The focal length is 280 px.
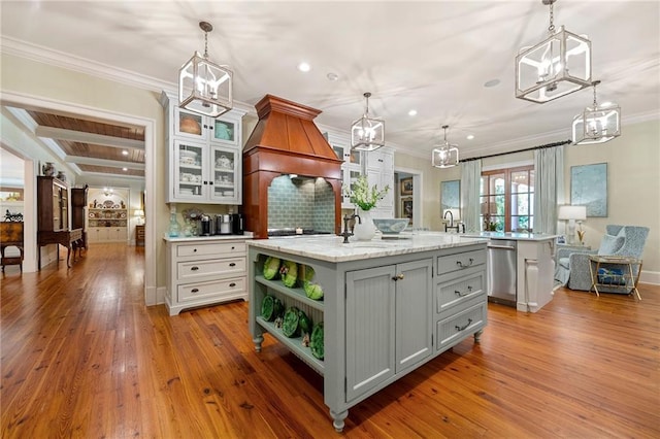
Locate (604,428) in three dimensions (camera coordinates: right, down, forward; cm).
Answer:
(144, 110, 145)

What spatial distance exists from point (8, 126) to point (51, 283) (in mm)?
2571

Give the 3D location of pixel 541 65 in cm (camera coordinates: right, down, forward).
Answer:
(146, -106, 190)

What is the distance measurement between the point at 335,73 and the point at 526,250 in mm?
3088

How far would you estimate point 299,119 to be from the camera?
4215 mm

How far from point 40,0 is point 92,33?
408mm

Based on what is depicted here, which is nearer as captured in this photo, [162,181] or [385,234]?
[385,234]

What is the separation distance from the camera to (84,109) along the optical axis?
10.2 ft

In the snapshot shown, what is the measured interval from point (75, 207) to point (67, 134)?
4139mm

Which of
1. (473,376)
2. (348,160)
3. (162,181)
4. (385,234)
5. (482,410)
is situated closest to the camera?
(482,410)

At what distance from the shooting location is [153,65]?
3.13 metres

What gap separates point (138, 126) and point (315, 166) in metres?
2.32

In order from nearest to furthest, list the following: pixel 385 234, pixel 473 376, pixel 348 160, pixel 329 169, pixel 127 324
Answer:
pixel 473 376 < pixel 385 234 < pixel 127 324 < pixel 329 169 < pixel 348 160

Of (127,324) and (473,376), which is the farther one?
(127,324)

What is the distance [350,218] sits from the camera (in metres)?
2.20

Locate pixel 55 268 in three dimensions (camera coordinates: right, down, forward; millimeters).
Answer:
(-5759, 1027, 5781)

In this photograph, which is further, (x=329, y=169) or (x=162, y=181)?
(x=329, y=169)

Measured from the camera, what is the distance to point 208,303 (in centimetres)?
341

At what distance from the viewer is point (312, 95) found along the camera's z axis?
12.9ft

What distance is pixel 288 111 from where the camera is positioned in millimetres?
4062

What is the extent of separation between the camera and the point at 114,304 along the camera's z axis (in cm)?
349

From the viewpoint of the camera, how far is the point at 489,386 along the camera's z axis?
181 cm

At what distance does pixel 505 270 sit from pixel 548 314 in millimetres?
617
